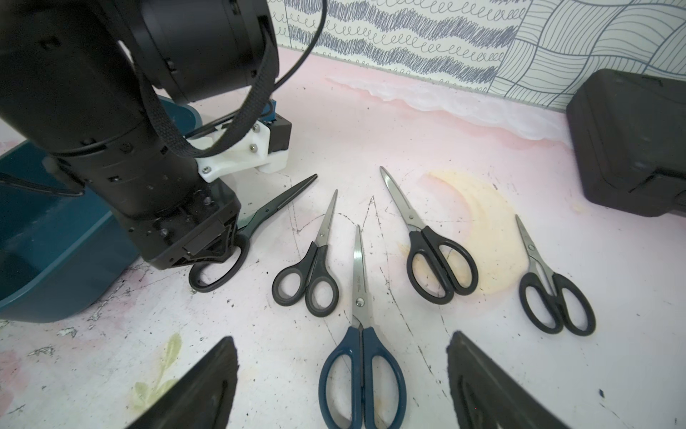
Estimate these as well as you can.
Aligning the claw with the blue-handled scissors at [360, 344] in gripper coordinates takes 1.7 centimetres right and 10.1 centimetres down.
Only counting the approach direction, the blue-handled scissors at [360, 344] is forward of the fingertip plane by 7.4 centimetres.
